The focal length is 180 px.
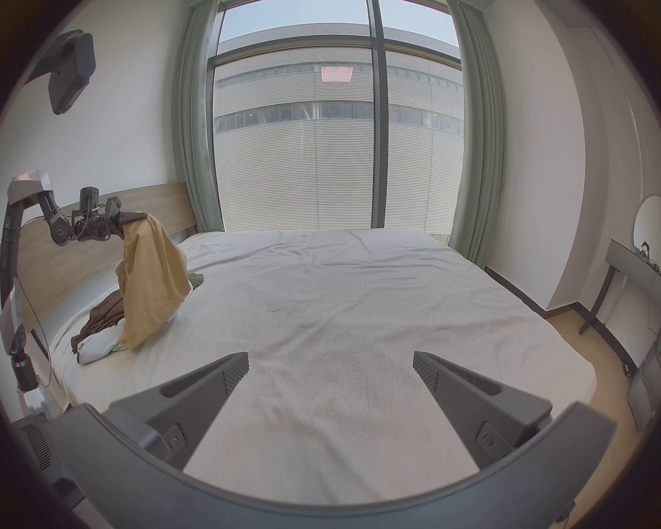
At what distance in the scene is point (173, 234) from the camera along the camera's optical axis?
1.13 metres

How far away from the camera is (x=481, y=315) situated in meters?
0.43

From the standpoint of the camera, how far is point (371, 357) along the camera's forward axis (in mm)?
352

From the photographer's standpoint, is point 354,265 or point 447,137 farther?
point 447,137

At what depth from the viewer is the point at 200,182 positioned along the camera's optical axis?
3.858ft

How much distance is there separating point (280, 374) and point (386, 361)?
0.732 ft

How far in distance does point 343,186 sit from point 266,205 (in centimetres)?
68.4

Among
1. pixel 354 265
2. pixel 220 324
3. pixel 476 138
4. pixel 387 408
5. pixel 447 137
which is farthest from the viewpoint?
pixel 447 137

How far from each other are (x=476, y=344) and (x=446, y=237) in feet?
4.54

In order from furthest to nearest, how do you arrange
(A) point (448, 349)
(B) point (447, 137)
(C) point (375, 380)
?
(B) point (447, 137)
(A) point (448, 349)
(C) point (375, 380)

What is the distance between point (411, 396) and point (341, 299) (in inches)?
13.32

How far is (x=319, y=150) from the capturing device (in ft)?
4.26

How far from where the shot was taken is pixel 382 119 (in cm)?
106.4

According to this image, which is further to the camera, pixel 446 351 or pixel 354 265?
pixel 354 265

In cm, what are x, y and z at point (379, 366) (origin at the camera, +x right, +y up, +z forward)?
(9.9, -20.8, 33.0)

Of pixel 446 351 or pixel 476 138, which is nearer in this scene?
pixel 446 351

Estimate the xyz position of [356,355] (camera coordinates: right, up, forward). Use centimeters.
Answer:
(5.6, -19.7, 35.9)

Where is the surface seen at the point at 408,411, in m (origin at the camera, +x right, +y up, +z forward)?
(0.134, -0.251, 0.237)

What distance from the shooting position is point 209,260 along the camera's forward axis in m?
0.84

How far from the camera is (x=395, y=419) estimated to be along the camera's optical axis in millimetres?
228

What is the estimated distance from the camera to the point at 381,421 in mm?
229

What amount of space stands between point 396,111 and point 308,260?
1.34 metres

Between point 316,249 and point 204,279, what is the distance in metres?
0.57
